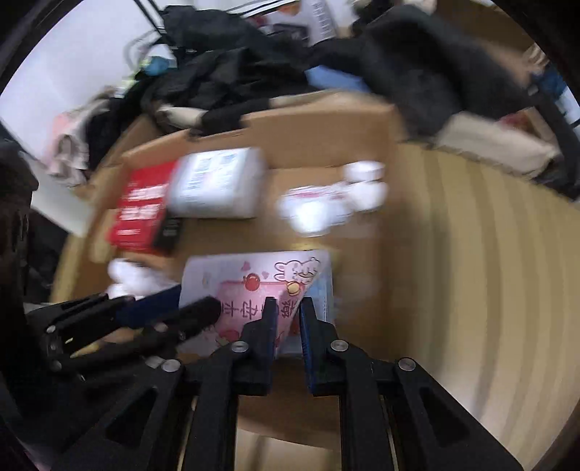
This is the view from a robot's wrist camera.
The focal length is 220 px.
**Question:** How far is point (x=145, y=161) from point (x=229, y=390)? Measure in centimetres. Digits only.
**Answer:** 27.5

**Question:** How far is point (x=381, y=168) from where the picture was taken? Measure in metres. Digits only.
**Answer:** 0.173

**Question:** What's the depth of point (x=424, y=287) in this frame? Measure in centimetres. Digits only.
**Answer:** 14.7

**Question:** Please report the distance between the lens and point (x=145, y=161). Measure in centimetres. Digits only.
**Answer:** 22.5

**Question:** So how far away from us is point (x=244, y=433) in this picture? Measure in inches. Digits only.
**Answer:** 5.2

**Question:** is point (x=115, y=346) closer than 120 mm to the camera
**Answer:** yes

